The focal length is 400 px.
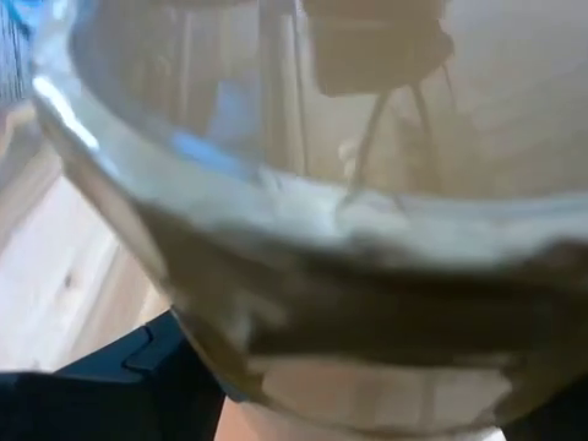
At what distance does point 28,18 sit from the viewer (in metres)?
0.372

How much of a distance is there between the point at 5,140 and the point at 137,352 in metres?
0.379

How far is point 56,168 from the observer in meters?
0.406

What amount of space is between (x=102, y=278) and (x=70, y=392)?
32.0cm

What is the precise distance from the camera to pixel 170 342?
0.068 metres

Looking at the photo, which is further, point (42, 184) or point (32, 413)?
point (42, 184)

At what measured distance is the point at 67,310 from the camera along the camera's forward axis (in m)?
0.299

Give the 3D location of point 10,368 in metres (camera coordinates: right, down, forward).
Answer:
(-0.178, 0.093, 0.258)

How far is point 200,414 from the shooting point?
0.237 ft

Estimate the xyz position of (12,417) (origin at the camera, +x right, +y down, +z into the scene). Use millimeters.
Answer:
(-25, 18, 37)

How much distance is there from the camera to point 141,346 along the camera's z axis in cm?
6.8

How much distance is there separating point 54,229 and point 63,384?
0.360m

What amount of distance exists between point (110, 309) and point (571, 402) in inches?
12.41

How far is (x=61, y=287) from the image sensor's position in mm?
311

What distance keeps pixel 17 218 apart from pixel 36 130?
0.123m

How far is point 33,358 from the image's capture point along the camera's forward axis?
266 millimetres

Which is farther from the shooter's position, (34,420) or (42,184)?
(42,184)

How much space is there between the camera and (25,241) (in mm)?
329

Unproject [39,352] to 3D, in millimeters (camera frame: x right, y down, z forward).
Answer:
(-168, 87, 270)

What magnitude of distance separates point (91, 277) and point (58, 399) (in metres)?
0.322

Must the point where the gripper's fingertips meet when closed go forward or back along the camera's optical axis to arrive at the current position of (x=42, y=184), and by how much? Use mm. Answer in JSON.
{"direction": "forward", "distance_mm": 275}

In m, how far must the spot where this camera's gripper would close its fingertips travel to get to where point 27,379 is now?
0.083

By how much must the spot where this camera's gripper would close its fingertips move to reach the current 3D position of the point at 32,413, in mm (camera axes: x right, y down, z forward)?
(-40, -3, -72)
